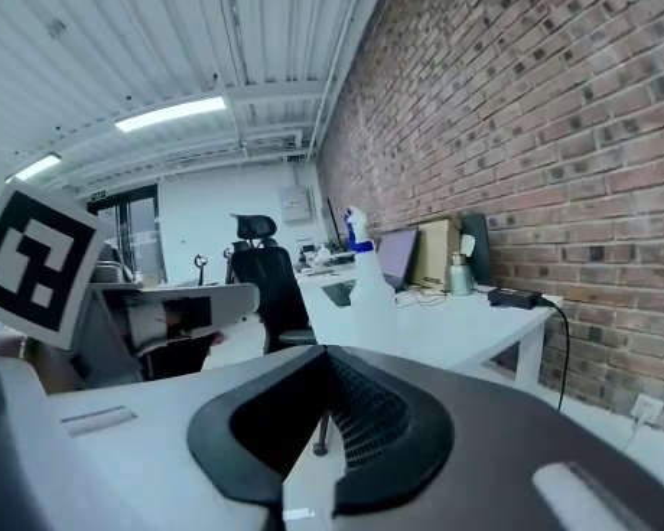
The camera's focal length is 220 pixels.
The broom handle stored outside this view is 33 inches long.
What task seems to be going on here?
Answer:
Possibly reaching toward items on a desk
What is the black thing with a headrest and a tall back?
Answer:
It is an office chair.
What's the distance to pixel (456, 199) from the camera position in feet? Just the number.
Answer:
2.8
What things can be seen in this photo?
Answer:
Office chair, white desk, laptop, bottles, brick wall, ceiling lights
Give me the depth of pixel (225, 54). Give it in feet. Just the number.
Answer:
4.3
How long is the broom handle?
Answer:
The broom handle is 33 inches long.
